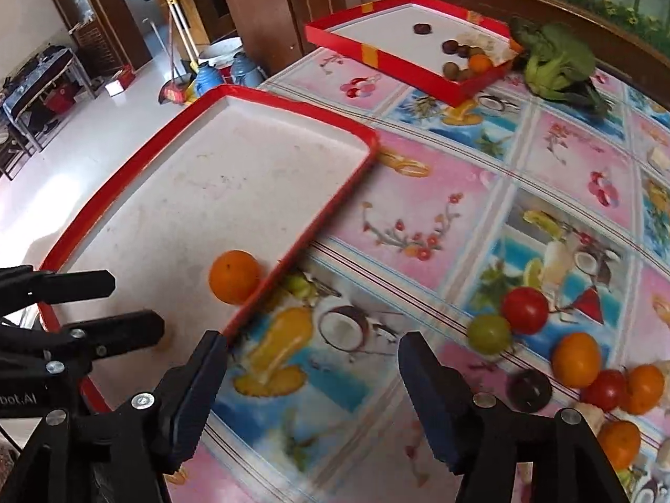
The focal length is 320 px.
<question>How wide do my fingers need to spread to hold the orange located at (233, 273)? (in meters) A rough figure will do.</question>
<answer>0.03 m</answer>
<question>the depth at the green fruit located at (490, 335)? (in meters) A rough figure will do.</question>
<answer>0.16 m</answer>
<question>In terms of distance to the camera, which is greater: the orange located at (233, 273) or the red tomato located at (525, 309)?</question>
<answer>the orange</answer>
